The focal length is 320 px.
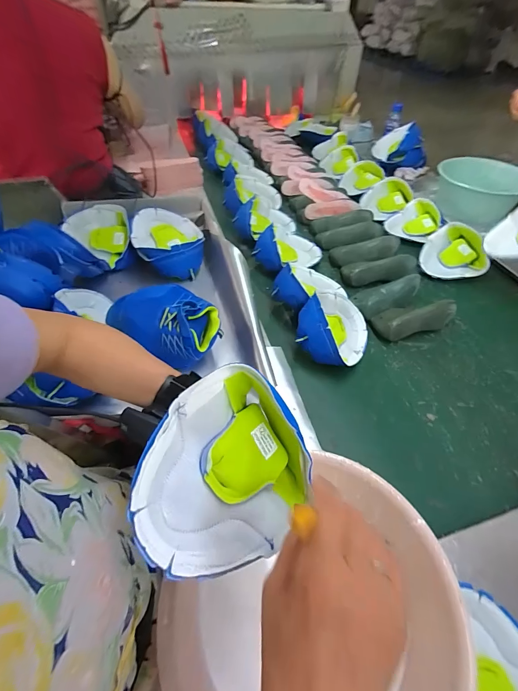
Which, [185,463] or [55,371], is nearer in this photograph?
[185,463]

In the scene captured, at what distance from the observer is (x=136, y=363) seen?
398 millimetres

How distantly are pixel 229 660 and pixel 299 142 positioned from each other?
2.032m

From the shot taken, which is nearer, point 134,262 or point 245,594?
point 245,594

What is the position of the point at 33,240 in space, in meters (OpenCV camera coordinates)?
(-0.459, -0.213, 0.651)

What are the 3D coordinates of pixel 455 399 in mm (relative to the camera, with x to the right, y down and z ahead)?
(424, 117, 690)

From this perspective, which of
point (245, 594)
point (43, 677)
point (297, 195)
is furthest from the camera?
point (297, 195)

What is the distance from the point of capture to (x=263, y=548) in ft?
0.975

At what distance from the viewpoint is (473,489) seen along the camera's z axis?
55.7 centimetres

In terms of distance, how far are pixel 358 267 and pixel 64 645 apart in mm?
929

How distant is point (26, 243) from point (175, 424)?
58.7cm

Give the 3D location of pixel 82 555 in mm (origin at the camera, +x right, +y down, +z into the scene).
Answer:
(-137, 163, 248)

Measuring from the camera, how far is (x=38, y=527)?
22.5 cm

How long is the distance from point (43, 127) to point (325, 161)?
1.168m

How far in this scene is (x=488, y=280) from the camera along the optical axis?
3.170ft

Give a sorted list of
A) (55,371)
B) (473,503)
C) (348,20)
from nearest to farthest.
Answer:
1. (55,371)
2. (473,503)
3. (348,20)

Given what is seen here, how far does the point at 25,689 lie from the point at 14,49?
1145mm

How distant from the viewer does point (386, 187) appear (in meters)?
1.219

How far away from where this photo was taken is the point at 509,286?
3.168ft

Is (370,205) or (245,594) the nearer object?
(245,594)

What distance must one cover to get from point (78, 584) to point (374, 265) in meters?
0.914

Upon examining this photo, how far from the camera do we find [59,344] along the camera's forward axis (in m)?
0.366

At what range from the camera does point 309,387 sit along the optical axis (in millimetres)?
705
